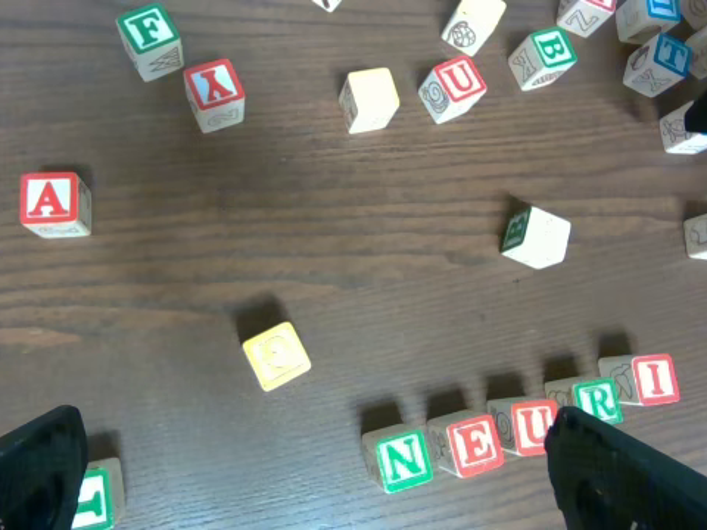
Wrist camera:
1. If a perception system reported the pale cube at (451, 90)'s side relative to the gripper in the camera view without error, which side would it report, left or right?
right
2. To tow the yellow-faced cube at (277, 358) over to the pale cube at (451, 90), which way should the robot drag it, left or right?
right
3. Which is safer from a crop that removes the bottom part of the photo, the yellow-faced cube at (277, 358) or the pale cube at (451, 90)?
the pale cube
